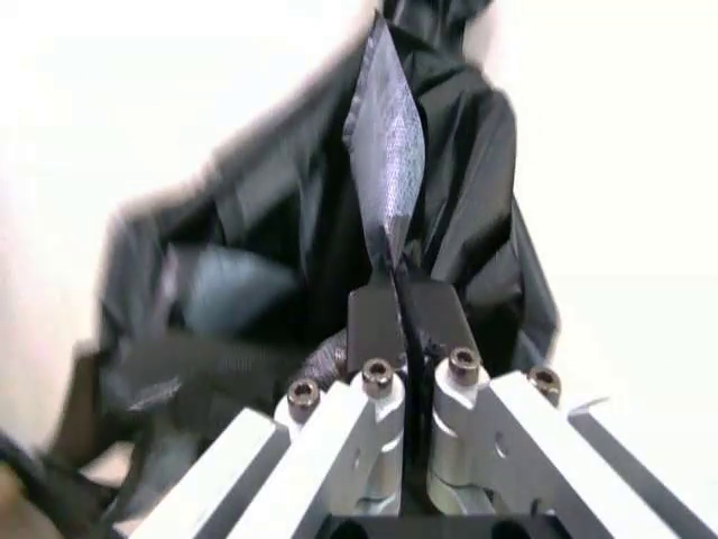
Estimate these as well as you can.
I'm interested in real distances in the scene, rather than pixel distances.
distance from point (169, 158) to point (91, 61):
11.9 cm.
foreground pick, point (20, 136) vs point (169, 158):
Point (169, 158).
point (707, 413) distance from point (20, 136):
67.4 cm.
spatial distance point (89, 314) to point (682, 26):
57.1 cm.
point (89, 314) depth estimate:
42.2 cm.
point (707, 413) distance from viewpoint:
24.7 cm.
